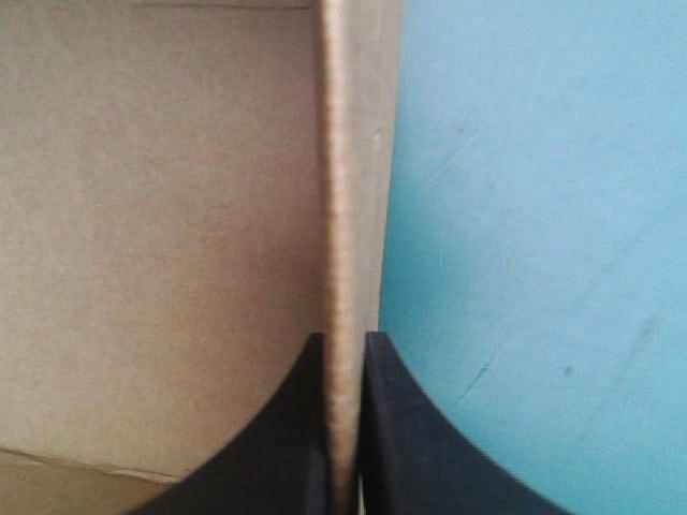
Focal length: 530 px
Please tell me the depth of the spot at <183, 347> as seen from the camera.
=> Approximately 18.6 centimetres.
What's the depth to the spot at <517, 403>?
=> Approximately 24.7 centimetres.
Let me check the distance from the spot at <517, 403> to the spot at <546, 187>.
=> Approximately 10.1 centimetres.
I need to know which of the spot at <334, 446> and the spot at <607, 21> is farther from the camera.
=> The spot at <607, 21>.
